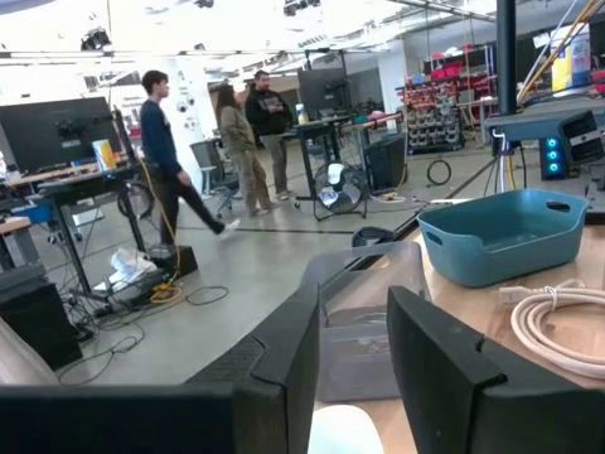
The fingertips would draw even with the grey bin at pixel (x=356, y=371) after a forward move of 21.0 centimetres.
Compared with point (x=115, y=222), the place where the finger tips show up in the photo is lower.
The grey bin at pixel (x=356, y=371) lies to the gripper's right.
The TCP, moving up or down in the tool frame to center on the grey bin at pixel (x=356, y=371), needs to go 19.2 centimetres down.
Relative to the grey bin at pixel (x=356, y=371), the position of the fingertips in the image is higher.
